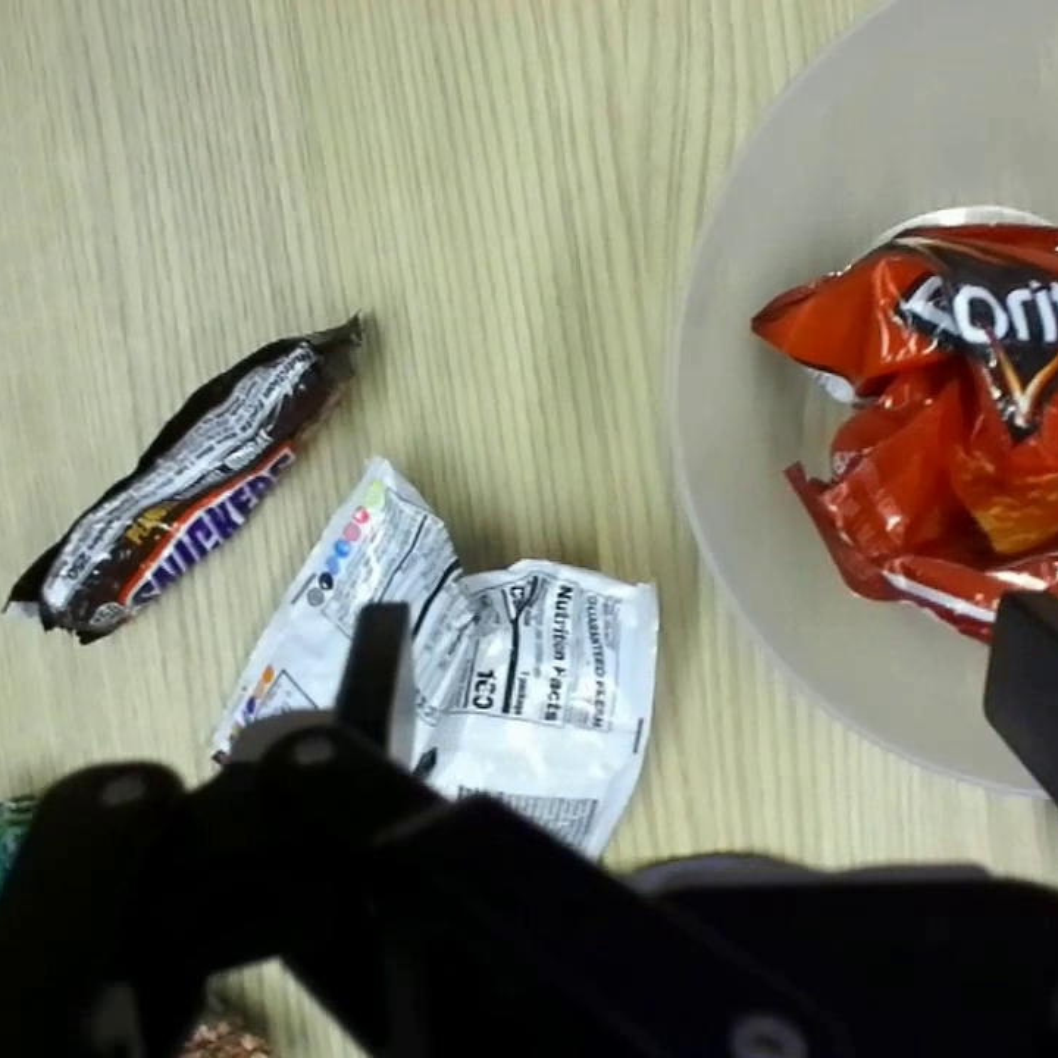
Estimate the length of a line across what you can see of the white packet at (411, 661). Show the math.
Real size ~ 12.1 cm
Edge pixels: (284, 601), (638, 770)
Apparent size = sqrt((638 - 284)**2 + (770 - 601)**2) = 392 px
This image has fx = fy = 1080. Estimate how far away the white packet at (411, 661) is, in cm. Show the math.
Depth = focal length * real size / apparent size = 1080 * 12.1 / 392 = 33.3 cm
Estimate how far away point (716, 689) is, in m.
0.354
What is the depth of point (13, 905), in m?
0.093
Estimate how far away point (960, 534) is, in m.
0.269
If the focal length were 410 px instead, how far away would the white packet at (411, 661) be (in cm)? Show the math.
Depth = focal length * real size / apparent size = 410 * 12.1 / 392 = 12.7 cm
